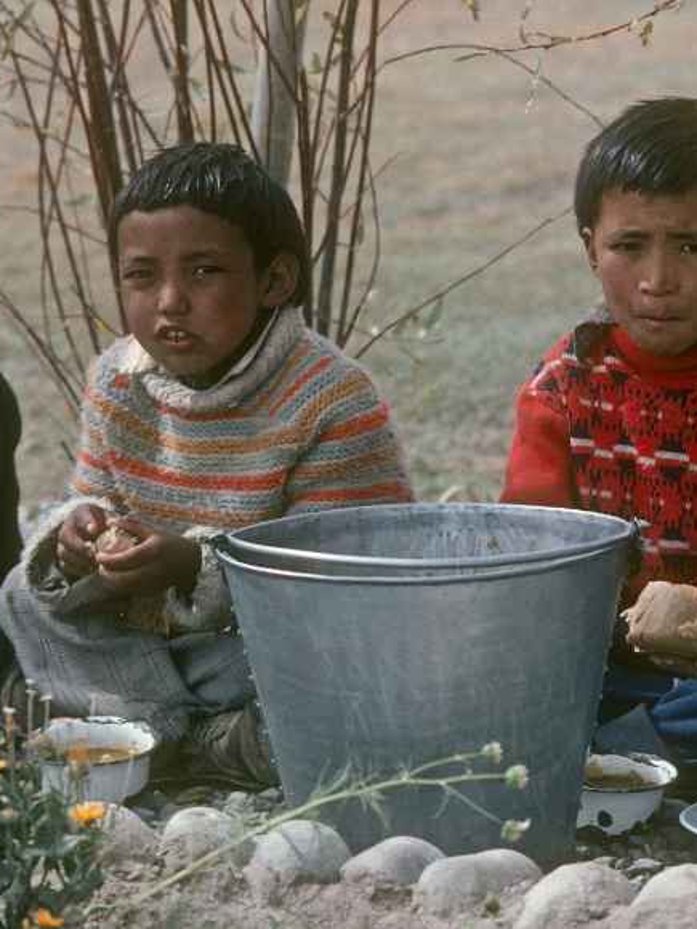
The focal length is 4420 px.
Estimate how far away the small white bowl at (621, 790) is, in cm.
584.0
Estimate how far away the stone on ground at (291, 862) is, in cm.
506.2
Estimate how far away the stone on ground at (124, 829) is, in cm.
519.9
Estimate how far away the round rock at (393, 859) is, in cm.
507.4
